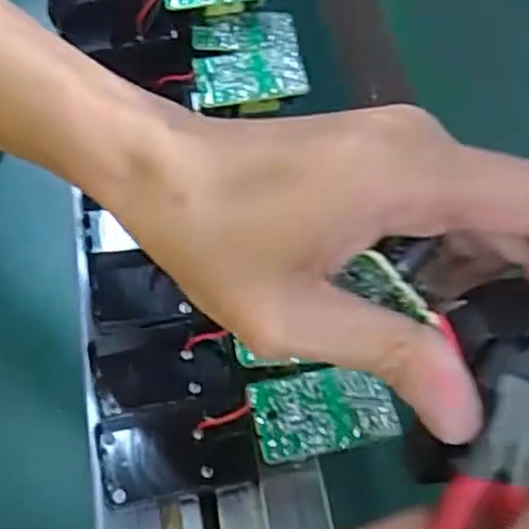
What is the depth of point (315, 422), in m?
0.314
